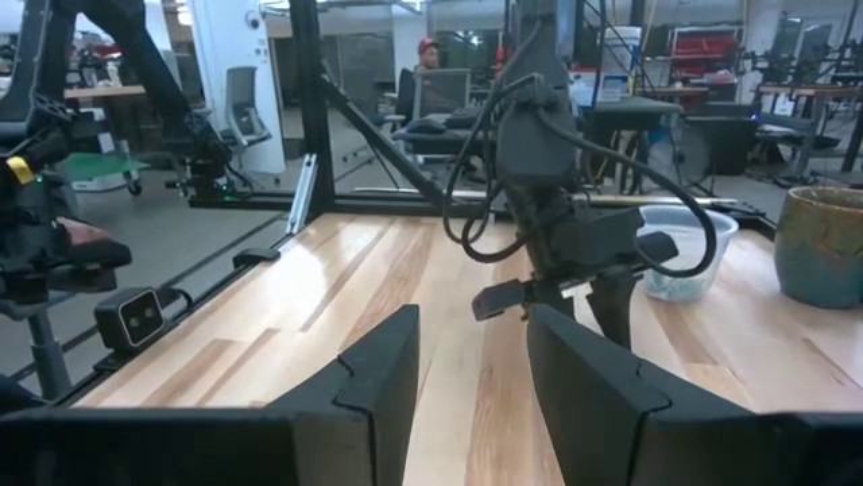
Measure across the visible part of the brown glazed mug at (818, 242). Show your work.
Actual size ~ 13.5 cm
Endpoints: (818, 188), (818, 305)
Size in the image = 305 - 188 = 117 px
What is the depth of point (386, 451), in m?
0.068
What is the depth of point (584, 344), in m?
0.081
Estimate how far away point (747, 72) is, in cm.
351.2
